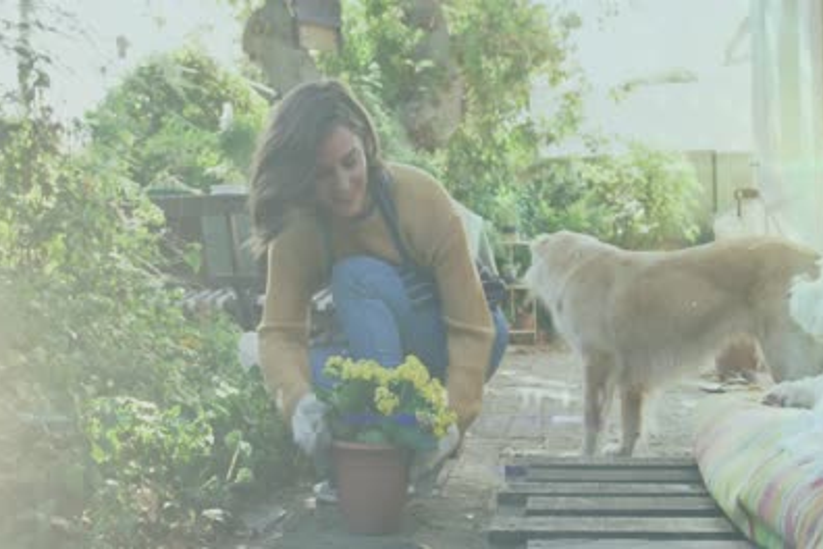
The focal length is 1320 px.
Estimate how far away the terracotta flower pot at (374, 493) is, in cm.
350.8
